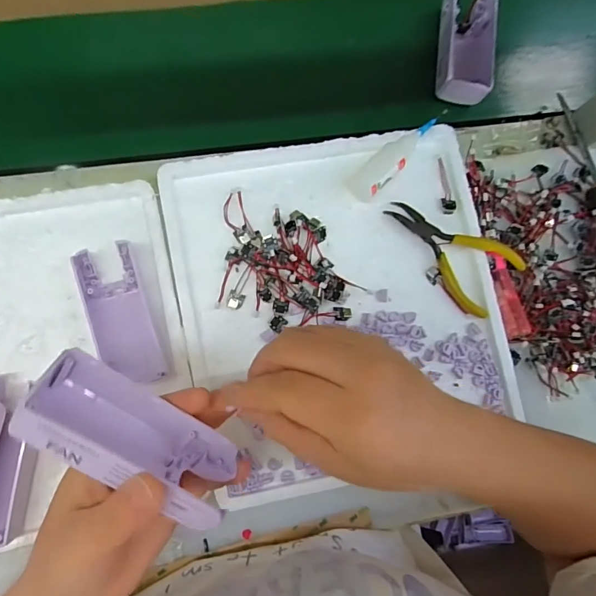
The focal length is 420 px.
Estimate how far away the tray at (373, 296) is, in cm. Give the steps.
Edges: (268, 147), (338, 487)
Physical span across the line of sight ≈ 27.5 cm
Span in pixels = √((338 − 268)² + (487 − 147)²) = 347 px
Distance = focal length × physical span / span in pixels = 420 × 27.5 / 347 = 33.3 cm
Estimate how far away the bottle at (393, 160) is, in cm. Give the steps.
Edges: (354, 197), (435, 118)
Physical span across the line of sight ≈ 9.3 cm
Span in pixels = √((435 − 354)² + (197 − 118)²) = 113 px
Distance = focal length × physical span / span in pixels = 420 × 9.3 / 113 = 34.6 cm
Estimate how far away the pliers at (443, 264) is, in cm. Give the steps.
Edges: (385, 212), (526, 267)
Physical span across the line of sight ≈ 12.5 cm
Span in pixels = √((526 − 385)² + (267 − 212)²) = 151 px
Distance = focal length × physical span / span in pixels = 420 × 12.5 / 151 = 34.8 cm
